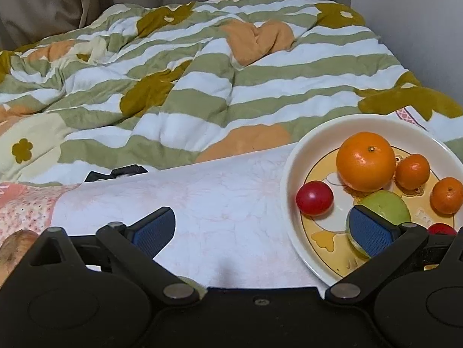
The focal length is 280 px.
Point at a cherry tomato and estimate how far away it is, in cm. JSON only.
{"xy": [314, 198], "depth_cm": 23.6}
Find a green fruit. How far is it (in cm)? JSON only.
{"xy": [385, 203], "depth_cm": 20.1}
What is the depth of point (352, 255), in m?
0.224
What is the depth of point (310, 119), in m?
0.535
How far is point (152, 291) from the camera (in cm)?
6.1
